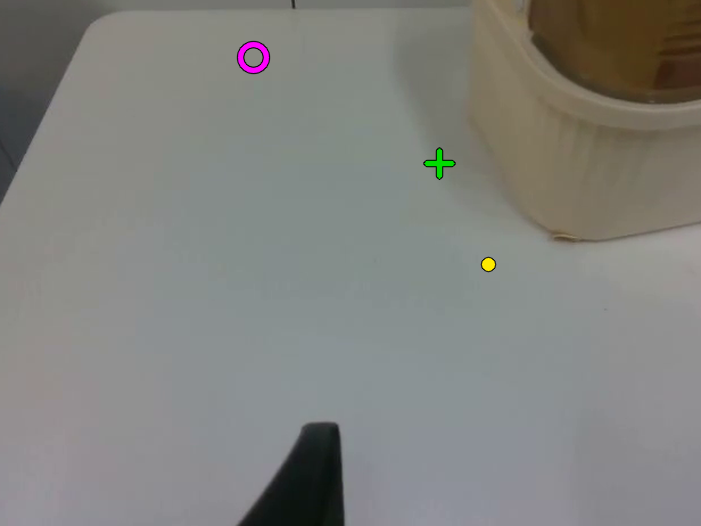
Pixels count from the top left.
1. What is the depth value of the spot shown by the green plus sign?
approximately 573 mm
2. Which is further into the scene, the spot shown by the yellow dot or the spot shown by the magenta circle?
the spot shown by the magenta circle
